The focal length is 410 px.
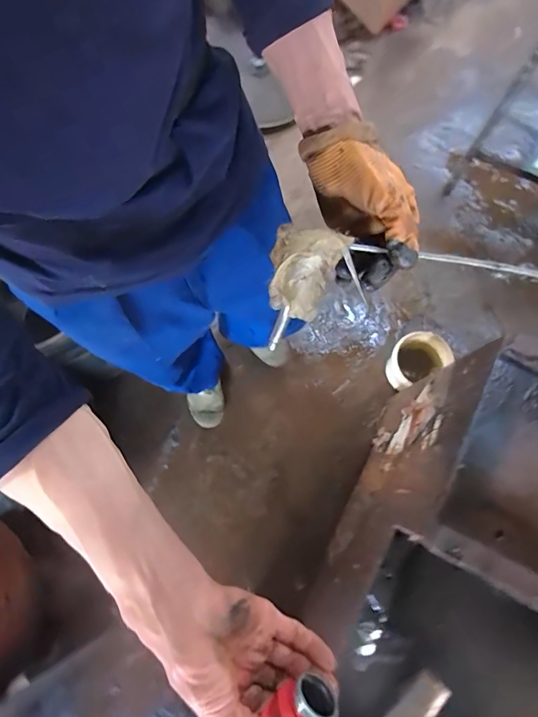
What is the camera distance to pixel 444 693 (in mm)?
545

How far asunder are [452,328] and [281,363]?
56.1 cm

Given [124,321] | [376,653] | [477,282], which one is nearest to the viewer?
[124,321]

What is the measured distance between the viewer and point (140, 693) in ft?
3.86

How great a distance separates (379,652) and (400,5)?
2096 millimetres

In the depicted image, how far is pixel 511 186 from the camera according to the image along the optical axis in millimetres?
1489

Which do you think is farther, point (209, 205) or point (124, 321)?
point (124, 321)

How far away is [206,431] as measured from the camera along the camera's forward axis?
127.9 centimetres

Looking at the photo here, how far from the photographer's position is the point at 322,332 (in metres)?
1.33

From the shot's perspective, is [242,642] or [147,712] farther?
[147,712]

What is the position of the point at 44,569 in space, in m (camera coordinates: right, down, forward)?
(-0.644, 0.605, 1.187)

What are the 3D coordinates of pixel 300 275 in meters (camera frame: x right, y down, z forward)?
(0.029, -0.076, 0.380)

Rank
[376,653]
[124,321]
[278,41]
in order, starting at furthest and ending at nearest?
[376,653] → [124,321] → [278,41]

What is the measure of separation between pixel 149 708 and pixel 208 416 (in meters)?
0.82

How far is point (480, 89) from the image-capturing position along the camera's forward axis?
1.63 m

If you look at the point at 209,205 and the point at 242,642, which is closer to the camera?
the point at 242,642

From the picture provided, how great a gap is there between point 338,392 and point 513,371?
743 mm

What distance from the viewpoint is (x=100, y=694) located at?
1.17 m

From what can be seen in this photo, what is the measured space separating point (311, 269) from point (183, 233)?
0.17m

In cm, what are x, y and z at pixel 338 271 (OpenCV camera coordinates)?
(6.8, -8.5, 40.6)

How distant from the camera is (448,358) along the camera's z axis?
1212 millimetres

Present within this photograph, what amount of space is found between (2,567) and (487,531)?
115.8cm

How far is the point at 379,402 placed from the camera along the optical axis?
1.27 m
